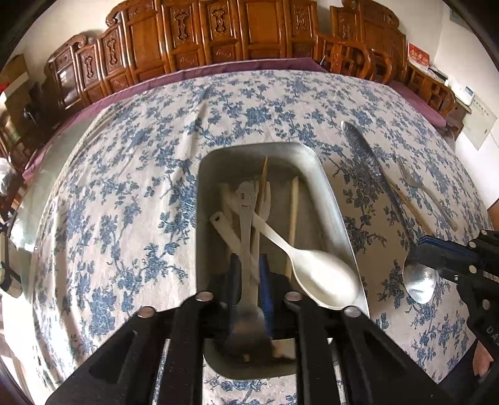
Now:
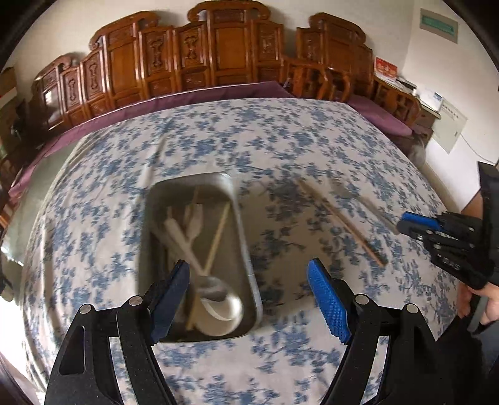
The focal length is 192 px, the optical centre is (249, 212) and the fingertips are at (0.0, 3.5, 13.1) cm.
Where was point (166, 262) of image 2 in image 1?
[225, 253]
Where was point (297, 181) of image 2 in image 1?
[367, 163]
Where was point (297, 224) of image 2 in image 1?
[374, 212]
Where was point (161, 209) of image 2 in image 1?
[213, 186]
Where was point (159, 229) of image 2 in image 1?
[214, 211]
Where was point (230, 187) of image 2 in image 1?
[310, 160]
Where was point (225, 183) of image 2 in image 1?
[302, 155]
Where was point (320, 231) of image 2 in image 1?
[397, 222]
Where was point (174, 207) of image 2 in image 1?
[230, 185]
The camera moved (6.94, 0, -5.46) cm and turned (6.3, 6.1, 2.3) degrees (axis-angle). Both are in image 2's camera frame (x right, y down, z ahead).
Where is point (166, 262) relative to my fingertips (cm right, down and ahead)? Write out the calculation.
In image 1: (225, 253)
Lens distortion: too large to triangulate
Depth by eye ≈ 22.8 cm
Right of the camera ≈ -10.8 cm
Down from the camera ≈ 6.6 cm
From the fingertips = (right, down, depth) − fingertips = (-10.8, 6.6, 22.8) − (0.0, 3.5, 13.1) = (-10.8, 3.1, 9.7) cm
Would the fingertips close on that exact spot? no
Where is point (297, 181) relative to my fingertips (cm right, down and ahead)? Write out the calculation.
In image 1: (367, 163)
Lens distortion: too large to triangulate
Depth by eye ≈ 33.3 cm
Right of the camera ≈ 8.6 cm
Down from the camera ≈ -5.5 cm
From the fingertips = (right, down, depth) − fingertips = (8.6, -5.5, 33.3) − (0.0, 3.5, 13.1) = (8.6, -9.0, 20.2) cm
Would the fingertips close on that exact spot? no
